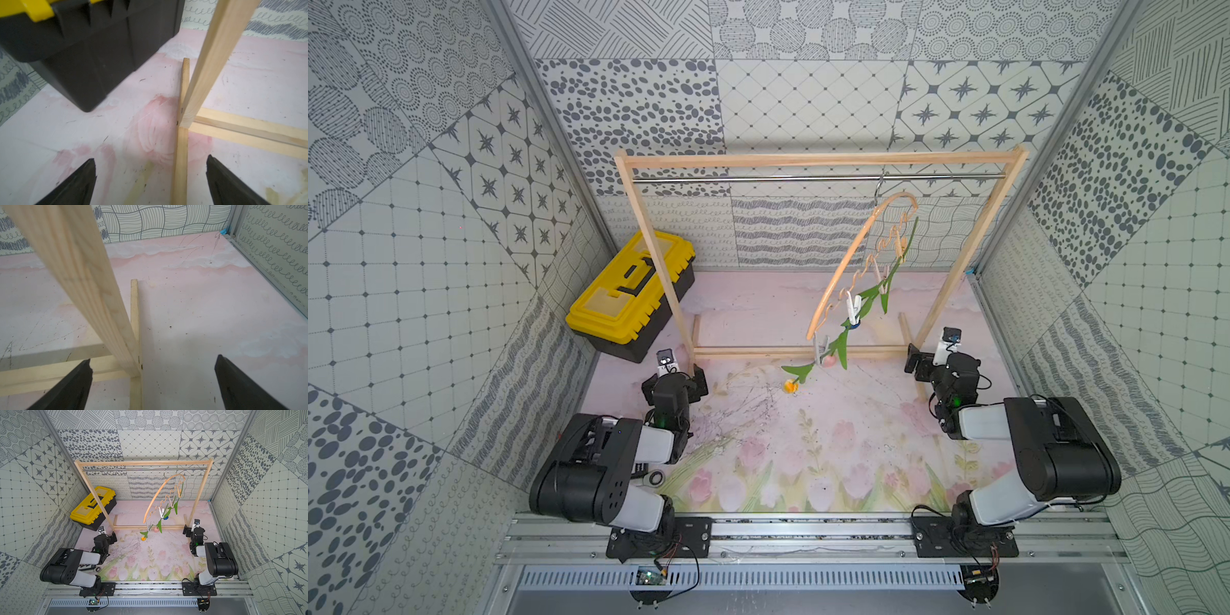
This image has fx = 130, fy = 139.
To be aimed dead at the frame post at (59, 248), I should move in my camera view up.
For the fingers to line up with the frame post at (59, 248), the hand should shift one inch to the left.
